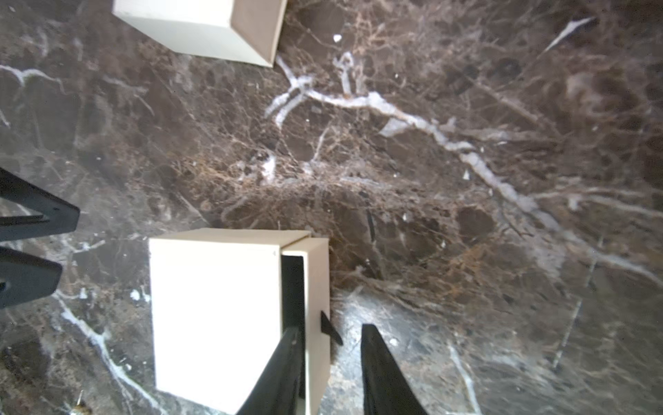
camera-to-point <334, 99> distance - 12.8 cm
less depth (point <279, 48> vs point <594, 28>) - point <594, 28>
camera range to point <272, 180> - 14.2 cm
